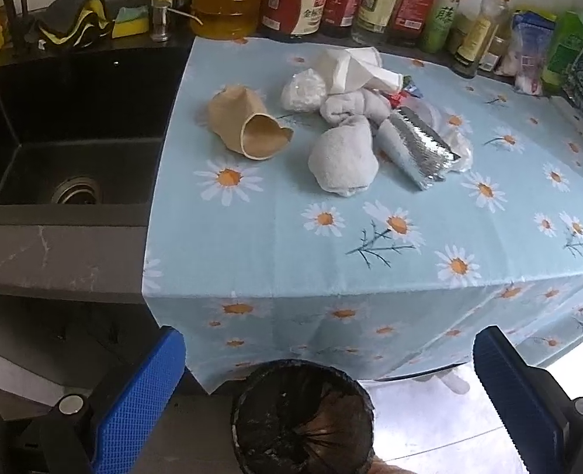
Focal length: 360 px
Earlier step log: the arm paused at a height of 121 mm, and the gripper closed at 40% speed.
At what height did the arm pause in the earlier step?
The arm paused at a height of 121 mm.
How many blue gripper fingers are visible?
Two
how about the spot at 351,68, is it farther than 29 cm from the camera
yep
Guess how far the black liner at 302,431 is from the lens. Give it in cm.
approximately 65.9 cm
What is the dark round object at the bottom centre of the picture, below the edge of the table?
A bin with a black liner
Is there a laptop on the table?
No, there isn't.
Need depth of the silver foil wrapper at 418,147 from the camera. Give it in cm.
approximately 35.4 cm
